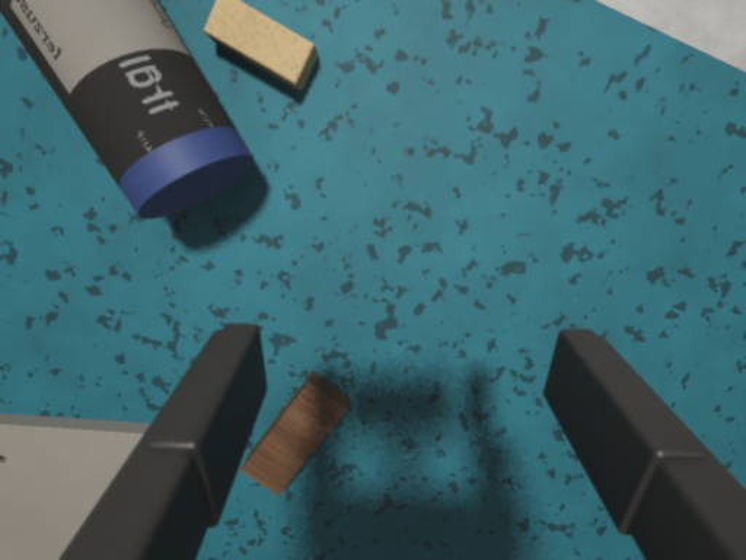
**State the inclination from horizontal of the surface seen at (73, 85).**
approx. 21 degrees

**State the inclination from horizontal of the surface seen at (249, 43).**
approx. 0 degrees

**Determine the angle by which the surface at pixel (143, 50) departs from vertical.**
approx. 48 degrees

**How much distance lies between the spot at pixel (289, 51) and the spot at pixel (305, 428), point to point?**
approx. 216 millimetres

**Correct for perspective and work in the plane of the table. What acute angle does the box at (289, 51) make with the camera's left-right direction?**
approx. 29 degrees

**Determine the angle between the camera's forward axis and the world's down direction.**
approx. 11 degrees

